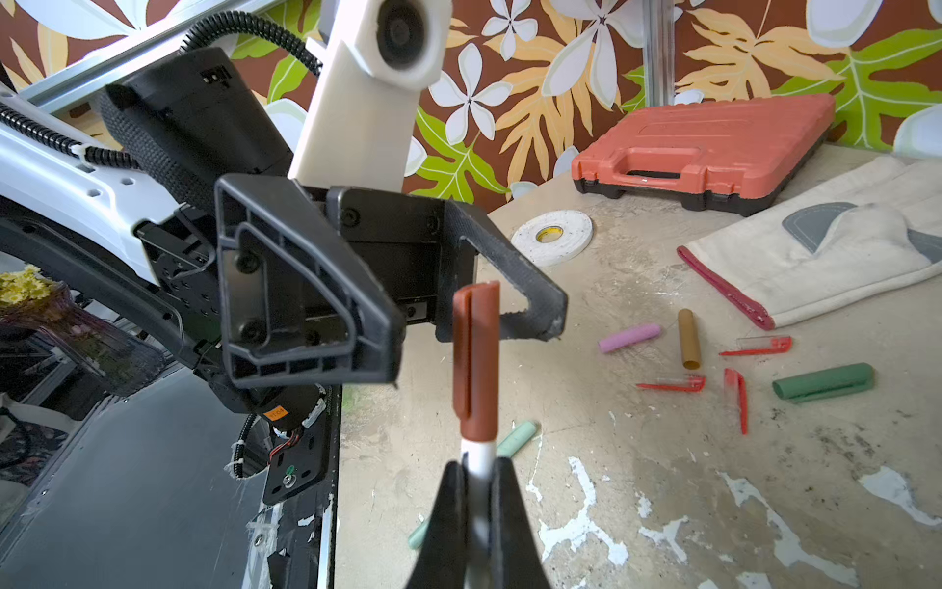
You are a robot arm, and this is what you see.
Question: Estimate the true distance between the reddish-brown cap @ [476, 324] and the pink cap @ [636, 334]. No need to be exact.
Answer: about 11 in

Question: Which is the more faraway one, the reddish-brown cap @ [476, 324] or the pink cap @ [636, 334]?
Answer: the pink cap

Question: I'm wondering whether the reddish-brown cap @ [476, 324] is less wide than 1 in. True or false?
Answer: true

